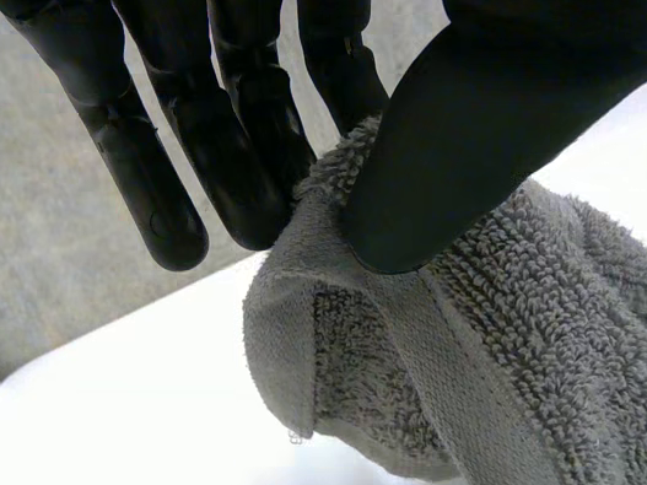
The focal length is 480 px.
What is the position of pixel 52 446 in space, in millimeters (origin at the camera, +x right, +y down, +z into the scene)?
(-243, 183, 420)

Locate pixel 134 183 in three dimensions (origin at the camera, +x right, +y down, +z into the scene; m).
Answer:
(-0.049, -0.015, 0.124)

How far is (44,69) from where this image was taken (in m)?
0.594

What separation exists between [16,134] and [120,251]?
0.193m

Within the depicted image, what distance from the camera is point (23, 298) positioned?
25.35 inches

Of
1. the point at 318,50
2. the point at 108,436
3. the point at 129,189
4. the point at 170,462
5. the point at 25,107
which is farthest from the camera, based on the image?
the point at 25,107

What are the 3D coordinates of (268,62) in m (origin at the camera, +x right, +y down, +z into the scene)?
(-0.016, -0.053, 0.143)

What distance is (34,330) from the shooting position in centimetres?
65.7

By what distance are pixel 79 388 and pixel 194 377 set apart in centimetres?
16.4

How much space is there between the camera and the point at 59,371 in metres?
0.578

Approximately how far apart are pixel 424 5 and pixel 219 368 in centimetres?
59.7

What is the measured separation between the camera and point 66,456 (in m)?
0.395

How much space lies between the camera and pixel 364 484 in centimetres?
26.2

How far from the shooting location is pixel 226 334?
0.500 metres

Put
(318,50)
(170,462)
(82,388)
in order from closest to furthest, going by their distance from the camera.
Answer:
(318,50) → (170,462) → (82,388)

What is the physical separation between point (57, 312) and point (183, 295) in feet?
0.581

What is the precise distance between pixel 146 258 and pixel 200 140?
23.59 inches

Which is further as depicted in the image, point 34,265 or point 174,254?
point 34,265

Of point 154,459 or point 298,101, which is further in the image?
point 298,101

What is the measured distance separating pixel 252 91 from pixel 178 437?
0.307 metres

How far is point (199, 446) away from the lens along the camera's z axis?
34.3 cm

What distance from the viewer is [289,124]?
0.140 metres

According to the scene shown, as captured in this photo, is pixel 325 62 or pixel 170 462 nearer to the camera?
pixel 325 62
